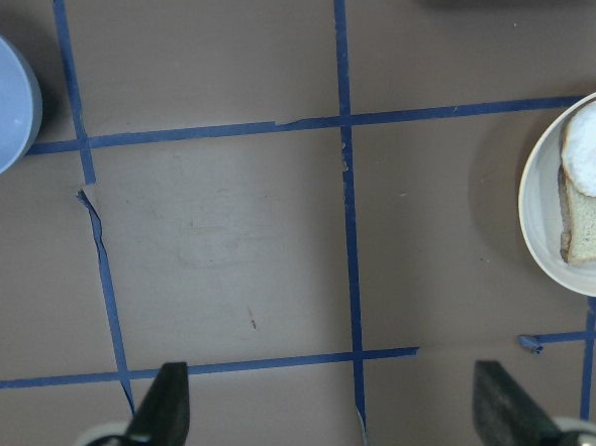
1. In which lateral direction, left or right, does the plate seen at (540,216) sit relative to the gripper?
Right.
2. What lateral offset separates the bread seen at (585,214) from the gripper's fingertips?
25.9 cm right.
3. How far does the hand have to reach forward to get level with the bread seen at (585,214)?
Approximately 27.2 cm.
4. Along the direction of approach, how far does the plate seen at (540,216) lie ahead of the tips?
Approximately 28.0 cm.
